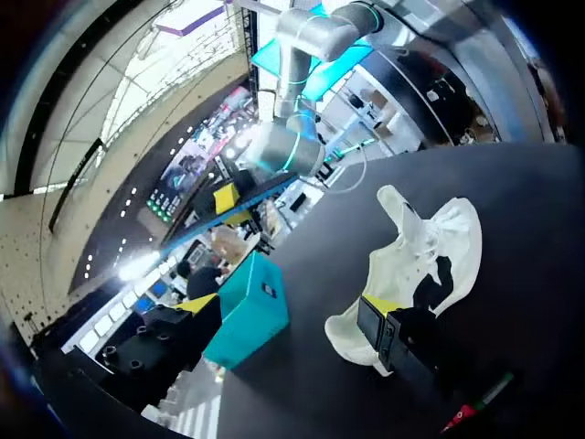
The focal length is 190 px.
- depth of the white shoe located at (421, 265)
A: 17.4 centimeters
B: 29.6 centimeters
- A
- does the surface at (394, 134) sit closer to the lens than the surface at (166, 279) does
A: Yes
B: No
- A
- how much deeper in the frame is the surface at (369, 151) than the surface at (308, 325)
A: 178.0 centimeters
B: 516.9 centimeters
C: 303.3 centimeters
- C
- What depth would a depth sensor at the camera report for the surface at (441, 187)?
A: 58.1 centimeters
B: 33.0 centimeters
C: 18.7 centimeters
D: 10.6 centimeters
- B
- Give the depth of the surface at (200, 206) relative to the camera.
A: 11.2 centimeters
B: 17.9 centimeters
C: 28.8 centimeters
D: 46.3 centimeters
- C
